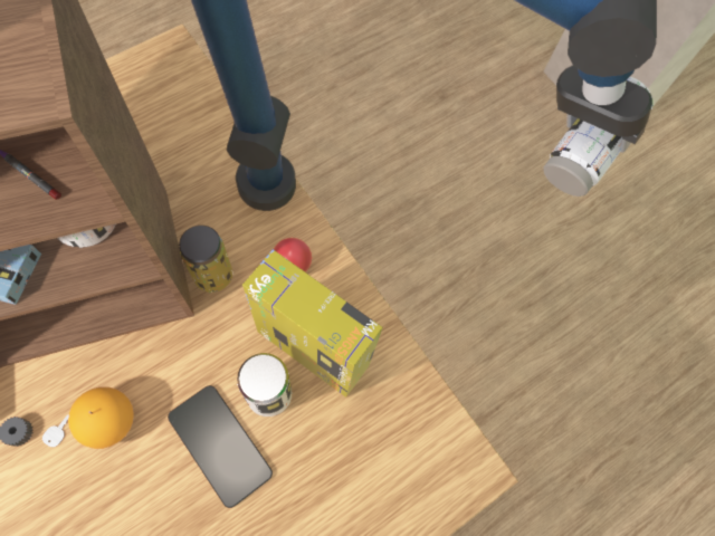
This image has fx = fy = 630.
How far away does the jar near column 206, row 258 sit from the point where this was shot (millimetres)? Just the number.
851
Need depth of the box near column 311, row 323 from the camera. (in millimetres) Just the number.
738
Is the spot at column 591, row 34 farther from the camera than the can near column 265, row 384, or is it the other way around?
can near column 265, row 384
What's the camera-distance offset of the spot at column 564, row 49 beyond the spot at column 129, row 88 (millimetres)? Just the number.
708
What's the z-distance of the phone near column 220, row 446 from the camera (millimetres)? Just the number.
876
Tell me whether the spot at column 207, row 488 is closer to the camera than the spot at column 697, row 495. Reply YES or NO.
YES
Does the spot at column 286, row 41 or the spot at column 288, row 461 sit farther from the camera?
spot at column 286, row 41
